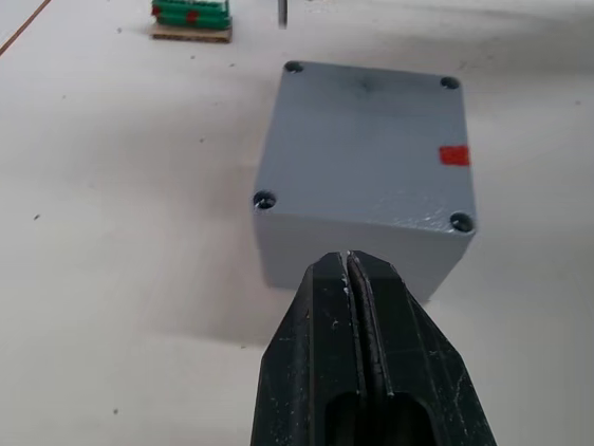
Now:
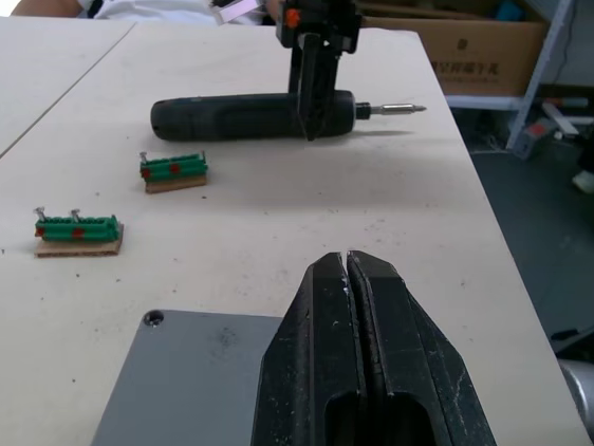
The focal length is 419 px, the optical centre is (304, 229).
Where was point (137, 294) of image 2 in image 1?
[252, 78]
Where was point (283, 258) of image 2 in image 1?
[392, 62]
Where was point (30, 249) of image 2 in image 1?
[145, 31]
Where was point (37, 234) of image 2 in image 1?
[153, 13]
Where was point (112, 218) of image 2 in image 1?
[225, 3]
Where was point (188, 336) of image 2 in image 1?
[333, 80]
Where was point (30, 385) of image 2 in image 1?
[163, 138]
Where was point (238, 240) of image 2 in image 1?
[346, 42]
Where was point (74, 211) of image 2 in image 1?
out of view
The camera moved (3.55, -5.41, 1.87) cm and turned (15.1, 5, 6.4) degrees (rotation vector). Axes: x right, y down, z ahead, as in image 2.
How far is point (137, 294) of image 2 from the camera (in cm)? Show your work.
Same point in image 1: (252, 78)
Lens distortion: small
Corrected for the turn = (252, 78) rotated by (-15.1, -5, -6.4) degrees = (208, 201)
Disparity in y = 201 - 294 = -93 px
Pixels from centre = 201 - 229 = -28 px
Depth = (focal length * move down - pixels from centre * move ahead) / disparity = (419 * (-5.41) - (-28) * 1.87) / (-93) = (-2266.79 - (-52.36)) / (-93) = -2214.43 / (-93) = 23.8 cm
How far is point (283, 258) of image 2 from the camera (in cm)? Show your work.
Same point in image 1: (392, 62)
Lens distortion: small
Corrected for the turn = (392, 62) rotated by (-15.1, -5, -6.4) degrees = (338, 175)
Disparity in y = 175 - 258 = -83 px
Pixels from centre = 175 - 229 = -54 px
Depth = (focal length * move down - pixels from centre * move ahead) / disparity = (419 * (-5.41) - (-54) * 1.87) / (-83) = (-2266.79 - (-100.98)) / (-83) = -2165.81 / (-83) = 26.1 cm
